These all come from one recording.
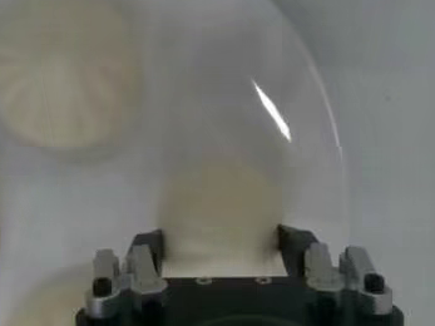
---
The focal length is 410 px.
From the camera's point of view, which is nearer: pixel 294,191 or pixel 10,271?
pixel 10,271
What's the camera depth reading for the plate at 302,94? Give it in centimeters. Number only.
24.4
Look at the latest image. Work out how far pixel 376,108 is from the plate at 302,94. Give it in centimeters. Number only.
7.6
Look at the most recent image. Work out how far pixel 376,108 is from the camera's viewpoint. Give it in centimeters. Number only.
29.0
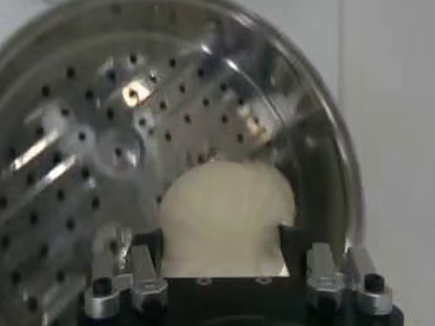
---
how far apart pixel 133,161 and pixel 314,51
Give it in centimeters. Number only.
39.7
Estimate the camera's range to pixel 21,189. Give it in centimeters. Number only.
29.6
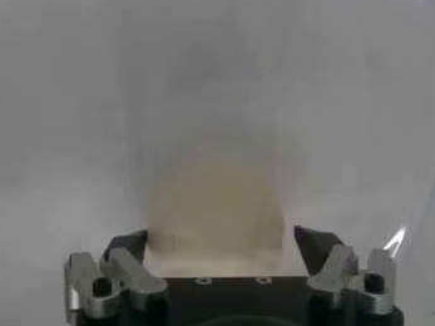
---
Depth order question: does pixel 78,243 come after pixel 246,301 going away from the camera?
yes
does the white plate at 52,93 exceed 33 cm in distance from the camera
no
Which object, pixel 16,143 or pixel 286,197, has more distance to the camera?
pixel 286,197
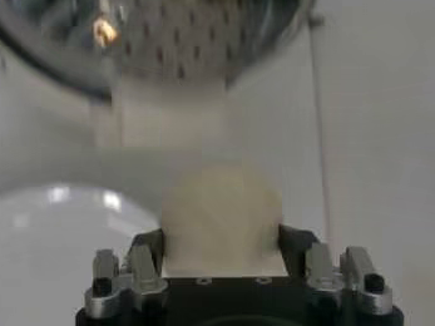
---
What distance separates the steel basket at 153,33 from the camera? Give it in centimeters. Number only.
34.4
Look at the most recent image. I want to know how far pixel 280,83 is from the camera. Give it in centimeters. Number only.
57.6
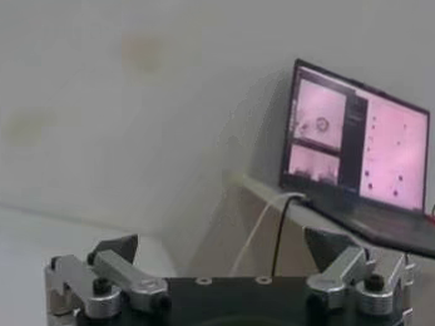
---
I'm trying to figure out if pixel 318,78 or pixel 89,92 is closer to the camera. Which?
pixel 89,92
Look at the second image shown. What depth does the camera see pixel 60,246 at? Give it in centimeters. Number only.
30.1
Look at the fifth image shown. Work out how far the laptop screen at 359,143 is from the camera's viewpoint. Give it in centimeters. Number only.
84.1
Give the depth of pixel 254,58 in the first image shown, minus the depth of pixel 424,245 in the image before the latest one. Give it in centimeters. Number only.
-23.2
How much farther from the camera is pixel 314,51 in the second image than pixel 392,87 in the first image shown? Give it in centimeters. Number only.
32.9
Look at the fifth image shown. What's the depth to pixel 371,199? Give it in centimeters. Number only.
82.7
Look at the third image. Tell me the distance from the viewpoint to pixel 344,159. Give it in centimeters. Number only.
26.4
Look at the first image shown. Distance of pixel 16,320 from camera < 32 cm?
yes
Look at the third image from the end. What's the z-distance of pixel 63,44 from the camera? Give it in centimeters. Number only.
20.7
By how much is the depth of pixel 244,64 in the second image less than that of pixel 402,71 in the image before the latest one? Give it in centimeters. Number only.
12.7
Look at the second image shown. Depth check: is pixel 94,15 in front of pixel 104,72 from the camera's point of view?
yes
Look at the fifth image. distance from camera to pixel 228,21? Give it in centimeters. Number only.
77.3
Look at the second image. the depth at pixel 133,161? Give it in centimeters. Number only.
33.3
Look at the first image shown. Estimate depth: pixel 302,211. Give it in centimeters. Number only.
25.6
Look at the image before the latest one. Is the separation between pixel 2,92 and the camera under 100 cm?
yes
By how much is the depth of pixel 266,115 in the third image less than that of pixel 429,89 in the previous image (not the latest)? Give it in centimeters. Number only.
21.3
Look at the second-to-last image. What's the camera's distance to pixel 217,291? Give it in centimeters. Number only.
15.9
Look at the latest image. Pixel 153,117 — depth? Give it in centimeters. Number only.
75.5
